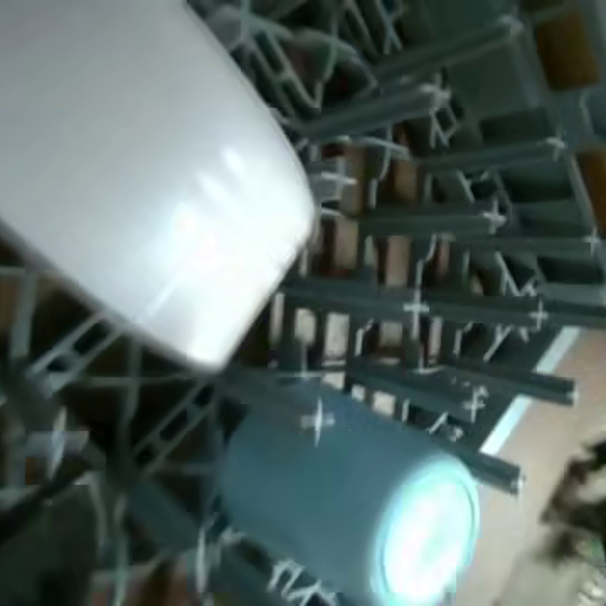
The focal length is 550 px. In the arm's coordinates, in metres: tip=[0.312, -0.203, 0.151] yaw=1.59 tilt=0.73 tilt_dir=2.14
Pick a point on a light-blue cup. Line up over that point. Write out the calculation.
Light-blue cup: at (339, 489)
Where the gripper would land: (118, 369)
Error right in the picture ~ 0.051 m
Error up in the picture ~ -0.035 m
Picture right, in the arm's axes = (cos(yaw), sin(yaw)) = (cos(1.59), sin(1.59)) = (-0.019, 1.000)
Picture up, in the arm's axes = (-sin(yaw), cos(yaw)) = (-1.000, -0.019)
Move = error right * picture right + error up * picture up = 0.051 * (-0.019, 1.000) + (-0.035) * (-1.000, -0.019) = (0.034, 0.052) m
Target = tip + move = (0.312, -0.203) + (0.034, 0.052) = (0.346, -0.151) m
Distance to move = sqrt(0.034**2 + 0.052**2) = 0.062 m
Already lined up (within 0.02 m)? 0.062 >= 0.02, so no
